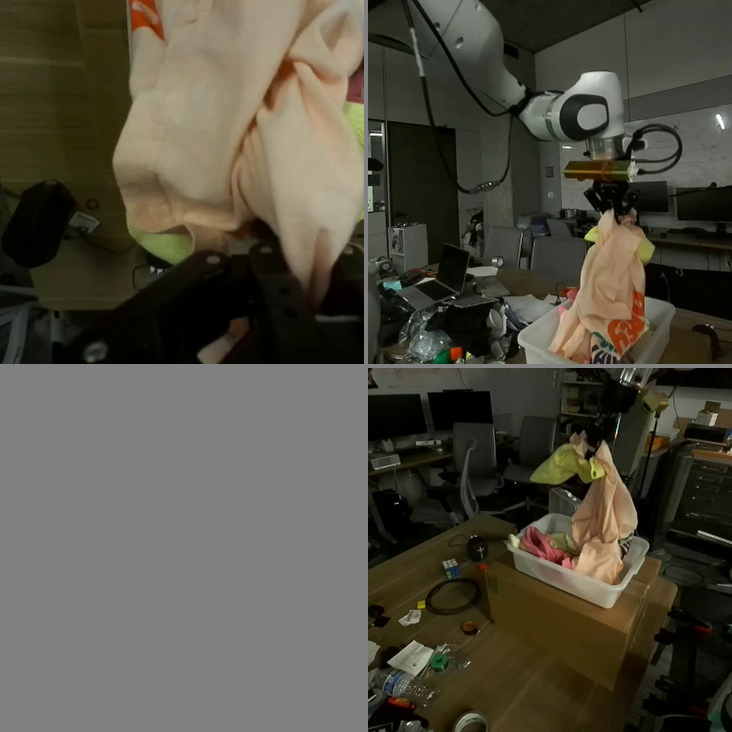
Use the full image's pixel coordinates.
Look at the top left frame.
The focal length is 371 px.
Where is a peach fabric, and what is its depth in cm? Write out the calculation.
Location: (206, 116)
Endpoints: (114, 154), (361, 154)
Span in pixels = 361 - 114 = 247 px
Real span ≈ 8.9 cm
Distance from the camera = focal length * real span / span in pixels = 371 * 8.9 / 247 = 13.4 cm
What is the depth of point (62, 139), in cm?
78.8
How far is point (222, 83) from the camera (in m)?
0.128
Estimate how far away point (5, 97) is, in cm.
72.3
